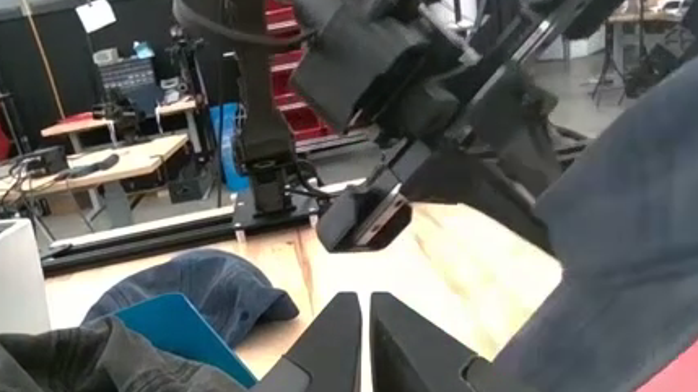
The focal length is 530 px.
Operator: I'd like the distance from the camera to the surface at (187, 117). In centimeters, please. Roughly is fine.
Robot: Relative to the camera, the surface at (187, 117) sits at a depth of 407 centimetres.
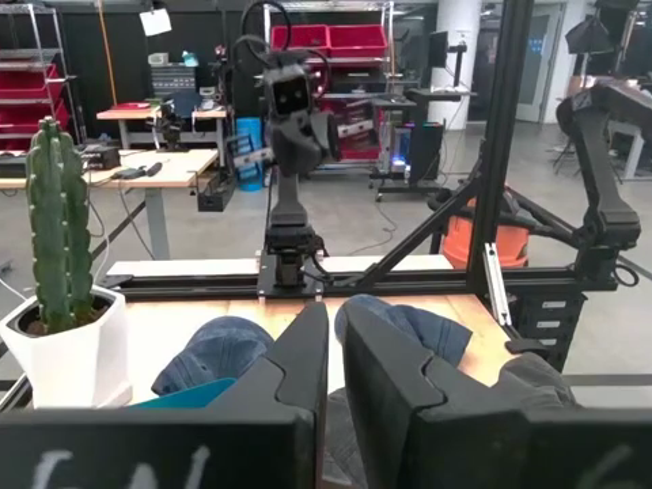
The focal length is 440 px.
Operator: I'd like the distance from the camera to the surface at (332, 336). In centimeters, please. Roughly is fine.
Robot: Relative to the camera, the surface at (332, 336) sits at a depth of 74 centimetres.
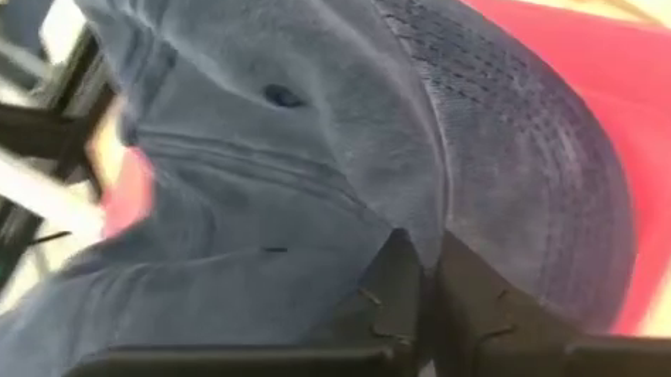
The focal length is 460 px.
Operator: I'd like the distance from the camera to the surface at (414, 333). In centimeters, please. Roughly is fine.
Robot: Relative to the camera, the surface at (414, 333) sits at a depth of 6 centimetres.
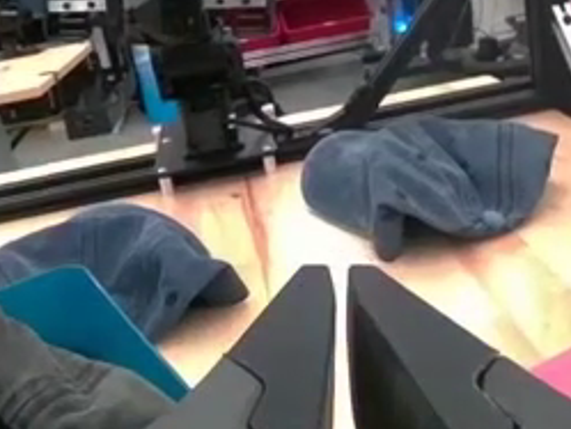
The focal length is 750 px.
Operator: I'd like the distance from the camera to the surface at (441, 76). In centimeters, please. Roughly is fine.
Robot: Relative to the camera, the surface at (441, 76) sits at a depth of 88 centimetres.
